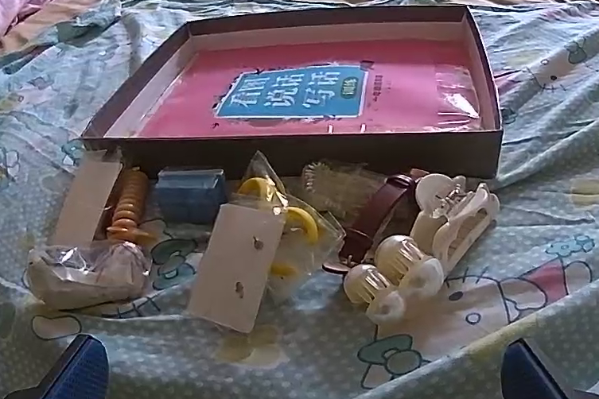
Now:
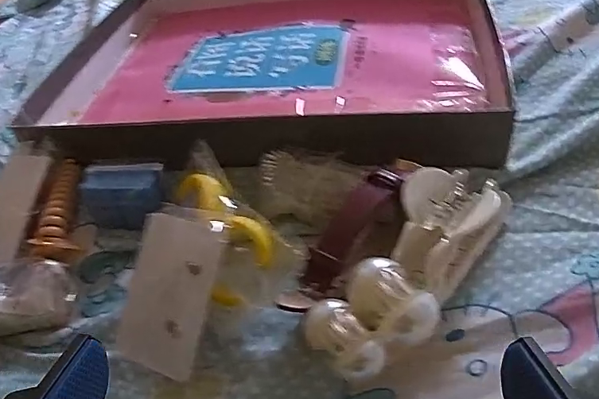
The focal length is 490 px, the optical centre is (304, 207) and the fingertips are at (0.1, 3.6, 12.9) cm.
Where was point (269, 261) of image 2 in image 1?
[316, 240]
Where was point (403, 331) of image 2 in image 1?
[418, 285]
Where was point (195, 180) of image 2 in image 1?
[254, 182]
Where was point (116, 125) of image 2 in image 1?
[173, 139]
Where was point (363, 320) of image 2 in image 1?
[388, 278]
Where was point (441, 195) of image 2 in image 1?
[445, 192]
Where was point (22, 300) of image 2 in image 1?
[103, 274]
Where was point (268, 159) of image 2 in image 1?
[309, 169]
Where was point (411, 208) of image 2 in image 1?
[422, 202]
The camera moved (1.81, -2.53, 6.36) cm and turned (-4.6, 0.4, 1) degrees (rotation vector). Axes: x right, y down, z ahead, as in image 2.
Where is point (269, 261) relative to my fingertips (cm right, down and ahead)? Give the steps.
In image 1: (316, 240)
Lens distortion: small
Corrected for the turn = (316, 240) rotated by (4.6, -0.4, -1) degrees = (313, 200)
Shift in y = 200 - 261 = -61 px
Pixels from centre = 200 - 207 = -7 px
Depth = (focal length * move down - pixels from centre * move ahead) / shift = (490 * (-2.53) - (-7) * 6.36) / (-61) = (-1239.7 - (-44.52)) / (-61) = -1195.18 / (-61) = 19.6 cm
Right of the camera = (x - centre x) * depth / focal length = (269 - 304) * 19.6 / 490 = -1.4 cm
Down from the camera = (y - centre y) * depth / focal length = (261 - 207) * 19.6 / 490 = 2.2 cm
From the fingertips = (right, down, depth) - fingertips = (-1.4, 2.2, 19.6) - (0.1, 3.6, 12.9) = (-1.5, -1.4, 6.7) cm
Would the fingertips close on that exact spot? no
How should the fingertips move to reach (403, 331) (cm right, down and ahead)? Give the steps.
In image 1: (418, 285)
Lens distortion: small
Corrected for the turn = (418, 285) rotated by (4.6, -0.4, -1) degrees = (414, 243)
Shift in y = 243 - 331 = -88 px
Pixels from centre = 243 - 207 = 36 px
Depth = (focal length * move down - pixels from centre * move ahead) / shift = (490 * (-2.53) - 36 * 6.36) / (-88) = (-1239.7 - 228.96) / (-88) = -1468.66 / (-88) = 16.7 cm
Right of the camera: about 3.5 cm
Down from the camera: about 4.4 cm
From the fingertips = (right, down, depth) - fingertips = (3.5, 4.4, 16.7) - (0.1, 3.6, 12.9) = (3.4, 0.8, 3.8) cm
Would the fingertips close on that exact spot? no
